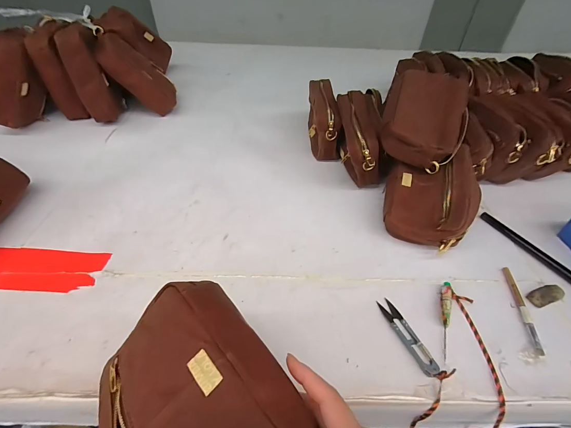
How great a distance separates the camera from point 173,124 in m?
0.76

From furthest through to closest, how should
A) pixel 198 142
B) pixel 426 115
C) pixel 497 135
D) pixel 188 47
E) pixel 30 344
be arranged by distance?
pixel 188 47, pixel 198 142, pixel 497 135, pixel 426 115, pixel 30 344

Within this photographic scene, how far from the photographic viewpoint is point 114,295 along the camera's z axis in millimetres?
401

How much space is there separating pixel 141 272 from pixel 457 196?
50.1 centimetres

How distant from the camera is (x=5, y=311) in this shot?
38.0cm

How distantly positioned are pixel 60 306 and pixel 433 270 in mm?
528

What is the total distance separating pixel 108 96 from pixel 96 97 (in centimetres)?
2.6

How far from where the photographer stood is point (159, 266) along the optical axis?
44.2 centimetres

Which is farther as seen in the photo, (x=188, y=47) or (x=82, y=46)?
(x=188, y=47)

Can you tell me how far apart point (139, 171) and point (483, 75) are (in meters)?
0.84

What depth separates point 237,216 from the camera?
0.51 m

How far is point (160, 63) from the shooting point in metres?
0.92

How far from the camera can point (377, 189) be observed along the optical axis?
59.1 centimetres

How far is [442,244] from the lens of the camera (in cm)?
44.7

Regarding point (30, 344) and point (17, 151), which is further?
point (17, 151)

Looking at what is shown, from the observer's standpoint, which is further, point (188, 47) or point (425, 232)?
point (188, 47)

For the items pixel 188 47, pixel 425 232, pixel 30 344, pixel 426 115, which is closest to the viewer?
pixel 30 344

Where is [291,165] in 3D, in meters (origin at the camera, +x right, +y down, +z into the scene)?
(0.014, -0.103, 0.631)

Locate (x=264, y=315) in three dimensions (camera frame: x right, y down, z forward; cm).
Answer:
(-2.8, 13.0, 37.9)

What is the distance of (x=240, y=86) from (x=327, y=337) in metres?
1.00

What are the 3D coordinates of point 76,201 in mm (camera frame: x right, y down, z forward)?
(-368, -22, 521)

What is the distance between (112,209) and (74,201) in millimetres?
67

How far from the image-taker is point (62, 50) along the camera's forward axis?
0.62m
